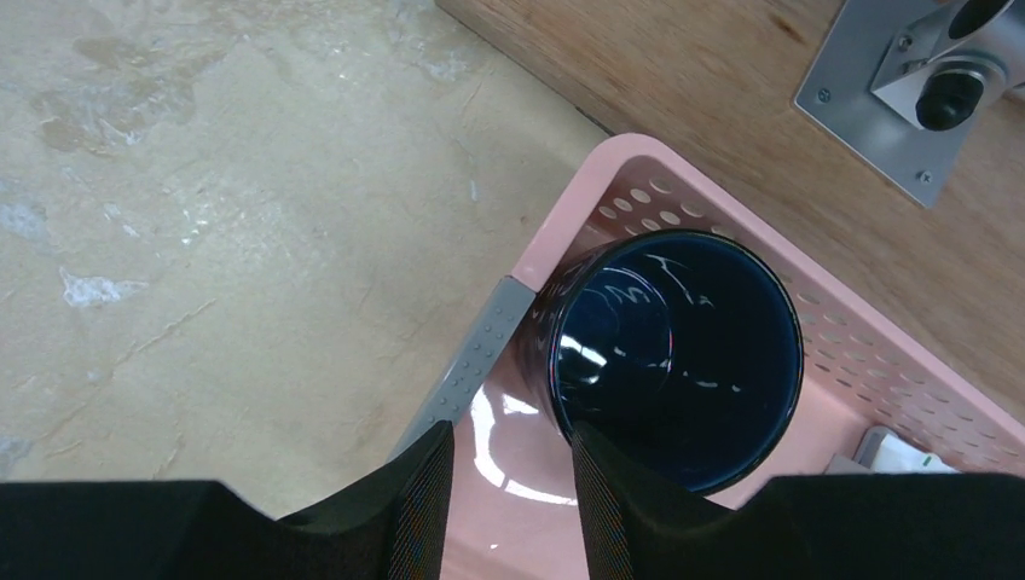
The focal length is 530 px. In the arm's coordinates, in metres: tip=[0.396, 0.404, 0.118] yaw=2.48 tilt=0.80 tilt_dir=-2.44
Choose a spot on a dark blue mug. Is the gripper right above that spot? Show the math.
Dark blue mug: at (660, 355)
Spot straight below the gripper: (469, 385)
Gap right in the image: about 0.088 m
Gap up in the image: about 0.013 m
Image right, in the arm's axes = (cos(yaw), sin(yaw)) = (cos(2.48), sin(2.48)) = (-0.789, 0.614)
Image up, in the arm's axes = (-sin(yaw), cos(yaw)) = (-0.614, -0.789)
Move = gap right * image right + gap up * image up = 0.088 * (-0.789, 0.614) + 0.013 * (-0.614, -0.789) = (-0.077, 0.044) m
Goal = tip + move = (0.396, 0.404) + (-0.077, 0.044) = (0.319, 0.448) m
Distance to move = sqrt((-0.077)^2 + 0.044^2) = 0.089 m
Lined up (within 0.02 m)? 0.089 >= 0.02, so no
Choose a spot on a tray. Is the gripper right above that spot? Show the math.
Tray: at (876, 381)
Spot straight below the gripper: (469, 385)
Gap right in the image: about 0.178 m
Gap up in the image: about 0.001 m
Image right, in the arm's axes = (cos(yaw), sin(yaw)) = (cos(2.48), sin(2.48)) = (-0.789, 0.614)
Image up, in the arm's axes = (-sin(yaw), cos(yaw)) = (-0.614, -0.789)
Move = gap right * image right + gap up * image up = 0.178 * (-0.789, 0.614) + 0.001 * (-0.614, -0.789) = (-0.141, 0.109) m
Goal = tip + move = (0.396, 0.404) + (-0.141, 0.109) = (0.255, 0.513) m
Distance to move = sqrt((-0.141)^2 + 0.109^2) = 0.178 m
Lined up (within 0.02 m)? 0.178 >= 0.02, so no
